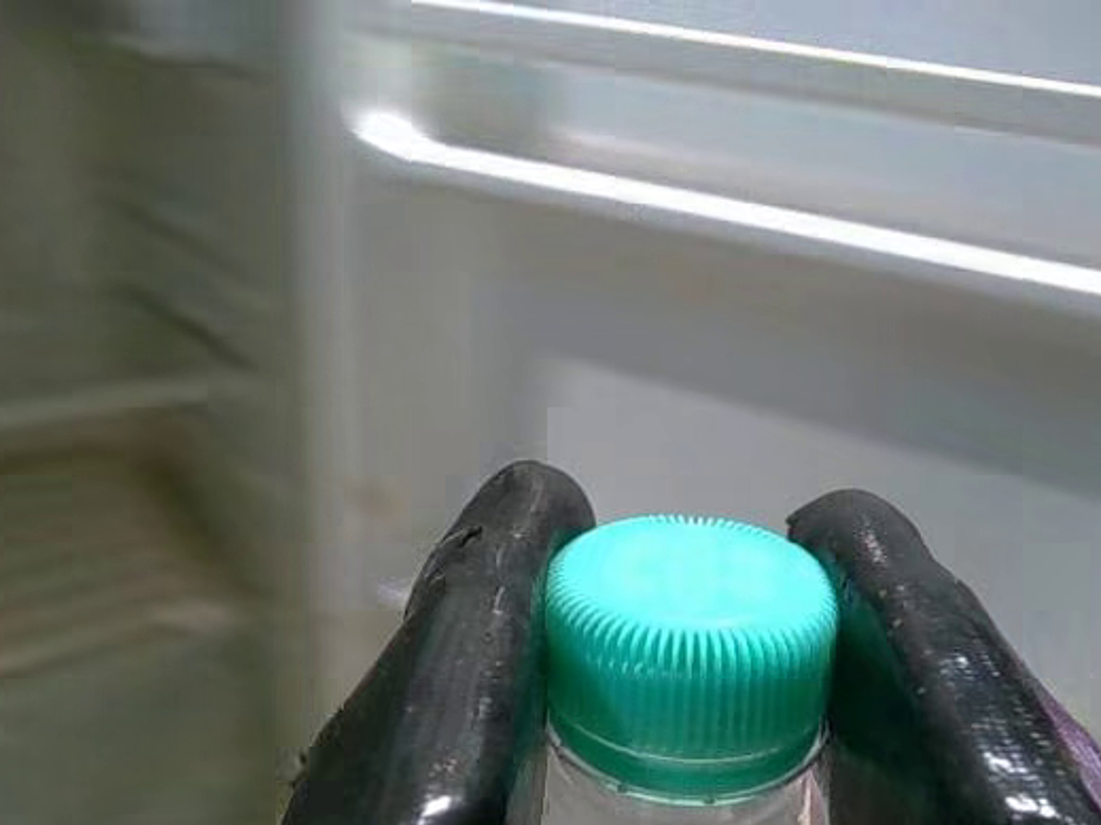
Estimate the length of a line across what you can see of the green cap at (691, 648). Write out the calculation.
Real size ~ 2.8 cm
Opposite edges: (691, 518), (691, 796)
Size in the image = 796 - 518 = 278 px
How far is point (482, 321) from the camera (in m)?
0.38
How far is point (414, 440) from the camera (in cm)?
38.2
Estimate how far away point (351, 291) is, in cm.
32.6
